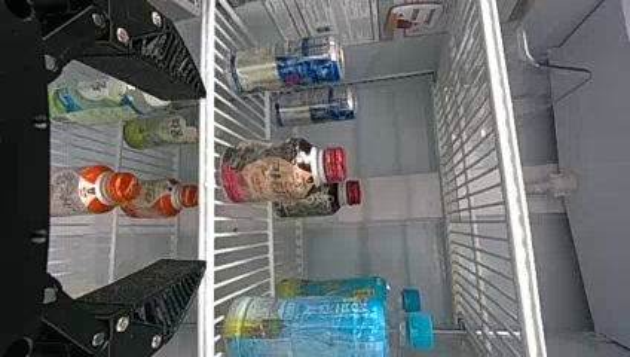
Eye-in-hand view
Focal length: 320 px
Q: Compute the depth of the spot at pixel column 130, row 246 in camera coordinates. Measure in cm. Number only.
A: 62.4
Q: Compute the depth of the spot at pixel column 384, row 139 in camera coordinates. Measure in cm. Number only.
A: 64.4
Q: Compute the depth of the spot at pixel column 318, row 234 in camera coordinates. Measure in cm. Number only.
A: 64.6
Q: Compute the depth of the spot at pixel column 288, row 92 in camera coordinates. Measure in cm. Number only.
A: 52.4
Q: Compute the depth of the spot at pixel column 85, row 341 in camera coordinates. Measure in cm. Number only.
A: 9.4
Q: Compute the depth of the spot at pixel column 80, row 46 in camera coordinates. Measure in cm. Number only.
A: 10.5
